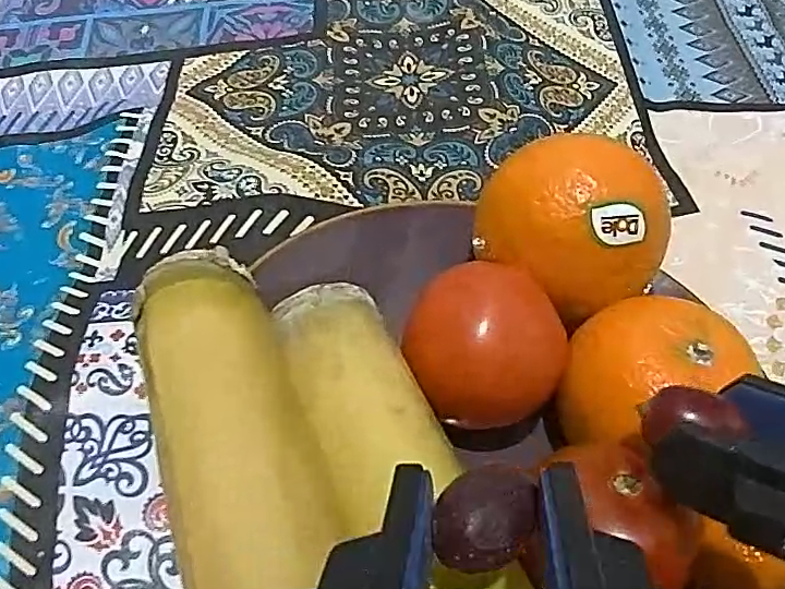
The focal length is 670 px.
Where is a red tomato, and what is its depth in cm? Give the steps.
Pixel: (486, 341)
Edge pixels: (445, 271), (526, 418)
Size in pixels = sqrt((526 - 445)^2 + (418 - 271)^2) = 168 px
True size: about 4.6 cm
Depth = focal length * true size / size in pixels = 670 * 4.6 / 168 = 18.3 cm
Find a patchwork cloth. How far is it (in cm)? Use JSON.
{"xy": [238, 21], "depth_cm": 31.1}
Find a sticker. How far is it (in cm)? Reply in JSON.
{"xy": [619, 223], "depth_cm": 19.6}
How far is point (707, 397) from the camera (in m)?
0.141
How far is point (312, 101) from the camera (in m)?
0.287
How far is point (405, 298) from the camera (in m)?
0.221
